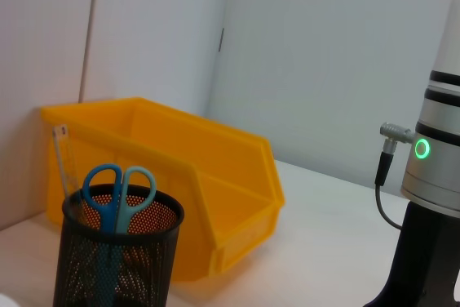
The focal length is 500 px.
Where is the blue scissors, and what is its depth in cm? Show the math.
Location: (117, 213)
Endpoints: (83, 195), (151, 202)
Size in pixels = sqrt((151 - 83)^2 + (202 - 195)^2) = 68 px
Actual size ≈ 4.9 cm
Depth = focal length * actual size / size in pixels = 500 * 4.9 / 68 = 36.0 cm
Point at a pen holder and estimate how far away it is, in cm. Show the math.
Location: (106, 269)
Endpoints: (59, 249), (175, 249)
Size in pixels = 175 - 59 = 116 px
Actual size ≈ 7.6 cm
Depth = focal length * actual size / size in pixels = 500 * 7.6 / 116 = 32.8 cm
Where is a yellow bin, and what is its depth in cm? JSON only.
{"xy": [216, 167], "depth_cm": 55.4}
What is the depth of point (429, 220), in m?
0.34
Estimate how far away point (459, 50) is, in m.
0.32
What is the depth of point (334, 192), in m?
0.77
